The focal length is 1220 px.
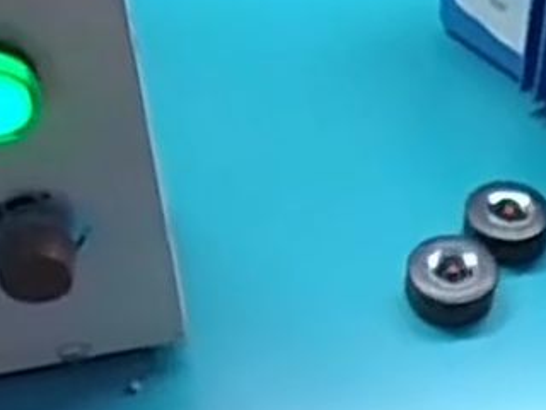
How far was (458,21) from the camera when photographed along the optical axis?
617 mm

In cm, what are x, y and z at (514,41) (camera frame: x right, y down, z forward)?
(11.5, -7.8, 58.0)

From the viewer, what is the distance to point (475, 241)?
50.3 cm

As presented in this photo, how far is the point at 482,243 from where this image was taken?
0.507 m

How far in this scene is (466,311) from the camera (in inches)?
19.49

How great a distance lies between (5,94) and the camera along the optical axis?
14.45 inches

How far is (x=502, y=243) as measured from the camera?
512 millimetres

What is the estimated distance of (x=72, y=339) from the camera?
1.553 feet

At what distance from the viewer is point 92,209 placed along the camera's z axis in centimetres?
42.8

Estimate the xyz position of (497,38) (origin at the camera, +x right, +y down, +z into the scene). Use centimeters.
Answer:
(10.8, -8.1, 58.9)

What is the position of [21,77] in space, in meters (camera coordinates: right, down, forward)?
(-0.071, -0.036, 0.369)

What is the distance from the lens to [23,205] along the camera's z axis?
423mm
